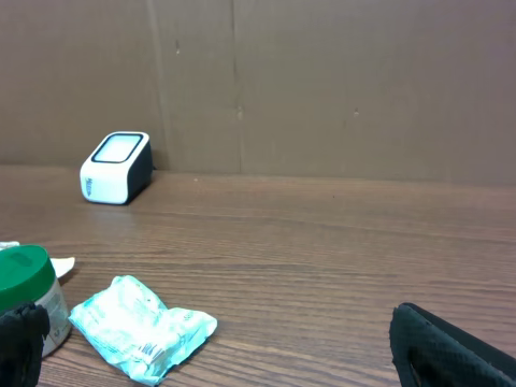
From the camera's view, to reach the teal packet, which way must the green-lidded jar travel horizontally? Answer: right
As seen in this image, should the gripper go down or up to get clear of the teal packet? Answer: up
